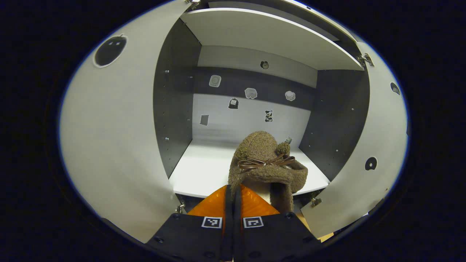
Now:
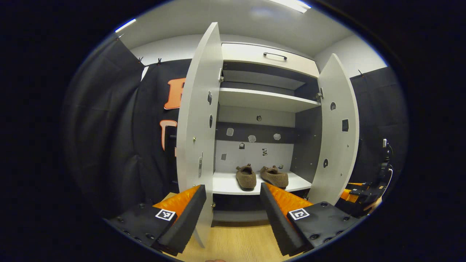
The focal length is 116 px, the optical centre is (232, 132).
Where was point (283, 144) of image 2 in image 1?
[296, 108]
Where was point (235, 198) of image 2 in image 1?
hidden
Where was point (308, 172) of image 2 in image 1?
[328, 160]
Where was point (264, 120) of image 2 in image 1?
[272, 69]
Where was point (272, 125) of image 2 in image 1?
[284, 77]
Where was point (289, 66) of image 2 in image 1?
out of view
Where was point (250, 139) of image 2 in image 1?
[248, 95]
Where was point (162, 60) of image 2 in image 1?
out of view
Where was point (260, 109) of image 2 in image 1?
[266, 53]
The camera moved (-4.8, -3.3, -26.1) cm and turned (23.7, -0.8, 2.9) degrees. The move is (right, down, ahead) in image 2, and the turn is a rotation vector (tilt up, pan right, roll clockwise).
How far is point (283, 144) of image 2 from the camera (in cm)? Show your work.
Match in image 1: (296, 108)
Lens distortion: too large to triangulate
Depth by eye ≈ 70.7 cm
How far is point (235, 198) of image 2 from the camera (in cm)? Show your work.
Match in image 1: hidden, so can't triangulate
Depth by eye ≈ 61.0 cm
